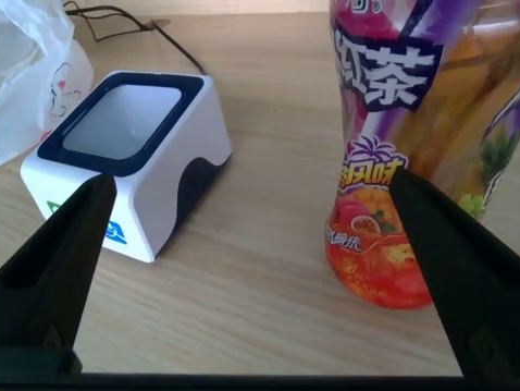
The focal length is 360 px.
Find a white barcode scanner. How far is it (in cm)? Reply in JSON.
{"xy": [155, 154], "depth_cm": 19.3}
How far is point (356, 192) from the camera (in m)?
0.13
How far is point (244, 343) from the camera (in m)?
0.17
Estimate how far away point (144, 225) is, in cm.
19.3
